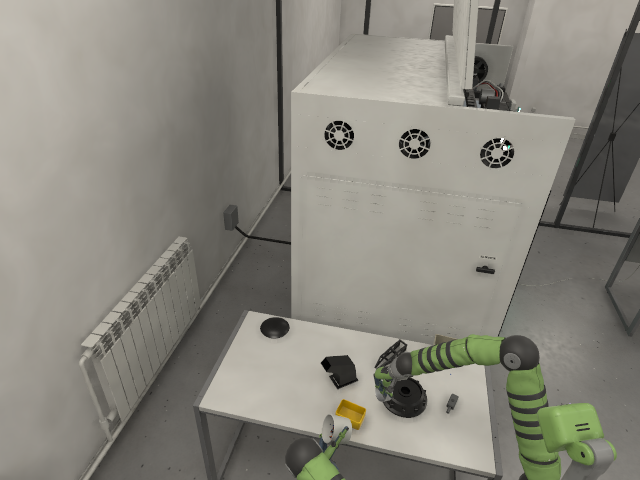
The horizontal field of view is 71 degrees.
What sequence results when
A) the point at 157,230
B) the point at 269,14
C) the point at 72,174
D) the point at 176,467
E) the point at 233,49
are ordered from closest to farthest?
the point at 72,174, the point at 176,467, the point at 157,230, the point at 233,49, the point at 269,14

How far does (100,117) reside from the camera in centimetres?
202.9

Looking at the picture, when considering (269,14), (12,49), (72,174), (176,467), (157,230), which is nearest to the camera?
(12,49)

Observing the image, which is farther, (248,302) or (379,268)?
(248,302)

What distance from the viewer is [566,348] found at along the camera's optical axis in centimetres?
324.1

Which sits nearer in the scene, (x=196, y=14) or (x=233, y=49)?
(x=196, y=14)

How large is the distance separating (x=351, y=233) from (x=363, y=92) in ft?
2.075

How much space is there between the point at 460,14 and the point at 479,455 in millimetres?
1813

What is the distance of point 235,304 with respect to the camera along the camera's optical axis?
351.0 cm

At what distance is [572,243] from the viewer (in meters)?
4.415

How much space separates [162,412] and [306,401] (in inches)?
48.54

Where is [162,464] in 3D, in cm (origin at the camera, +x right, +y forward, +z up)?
(-85.8, 242.8, -122.3)

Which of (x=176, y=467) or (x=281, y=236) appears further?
(x=281, y=236)

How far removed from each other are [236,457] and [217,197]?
6.079 ft

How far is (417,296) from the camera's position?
2.204 meters

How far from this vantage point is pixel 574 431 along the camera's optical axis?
800mm

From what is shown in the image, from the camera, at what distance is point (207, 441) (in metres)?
2.055

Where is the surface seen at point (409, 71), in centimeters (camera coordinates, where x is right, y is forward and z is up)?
(43.4, 216.1, 81.7)

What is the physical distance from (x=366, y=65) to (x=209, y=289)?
213.5cm

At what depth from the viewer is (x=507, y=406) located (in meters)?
2.812

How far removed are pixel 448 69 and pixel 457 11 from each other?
38.2cm

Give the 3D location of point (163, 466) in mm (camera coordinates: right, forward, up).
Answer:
(-849, 2419, -1229)

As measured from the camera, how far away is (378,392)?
1716 mm
